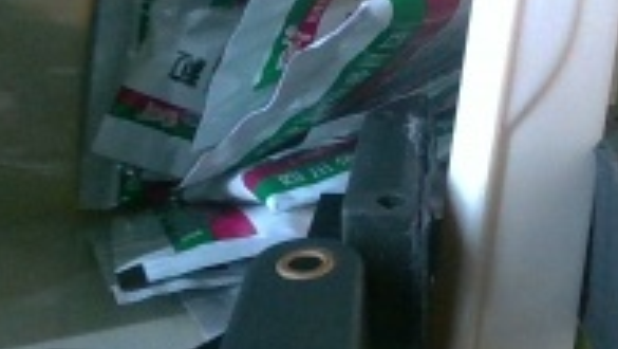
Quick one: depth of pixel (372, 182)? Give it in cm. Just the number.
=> 8.3
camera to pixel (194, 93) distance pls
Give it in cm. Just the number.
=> 16.7
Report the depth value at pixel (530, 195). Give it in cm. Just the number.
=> 8.0
